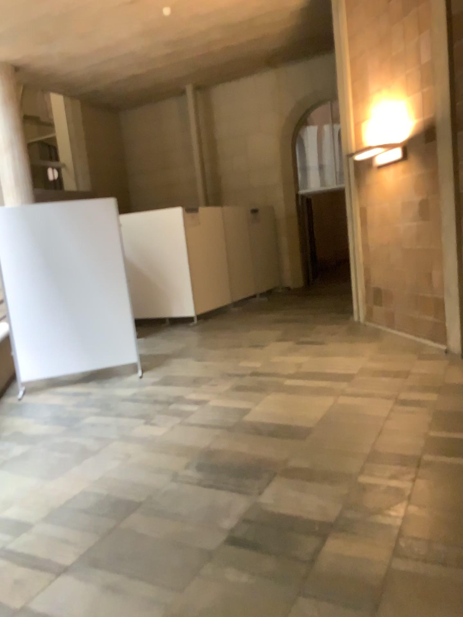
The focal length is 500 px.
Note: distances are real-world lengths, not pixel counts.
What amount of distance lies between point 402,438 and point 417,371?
142cm

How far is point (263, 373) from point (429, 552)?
2851mm

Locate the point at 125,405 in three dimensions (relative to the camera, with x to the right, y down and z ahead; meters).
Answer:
(-0.97, 0.89, 4.54)

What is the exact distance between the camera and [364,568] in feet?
6.95

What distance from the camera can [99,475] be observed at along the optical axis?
3.22 meters

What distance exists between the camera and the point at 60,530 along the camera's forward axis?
104 inches

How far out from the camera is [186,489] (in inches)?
115

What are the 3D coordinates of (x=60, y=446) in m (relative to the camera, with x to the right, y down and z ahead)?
(-1.29, 1.04, 3.77)

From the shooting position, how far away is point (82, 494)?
9.82 feet

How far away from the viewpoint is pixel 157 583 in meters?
2.15

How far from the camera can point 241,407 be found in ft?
13.7

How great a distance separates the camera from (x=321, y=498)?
2.69 metres

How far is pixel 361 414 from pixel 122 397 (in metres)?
2.23

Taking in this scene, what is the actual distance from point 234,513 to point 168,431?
4.27ft

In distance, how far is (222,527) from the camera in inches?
98.7

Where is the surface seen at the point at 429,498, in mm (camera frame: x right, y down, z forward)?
(1004, 981, 2570)
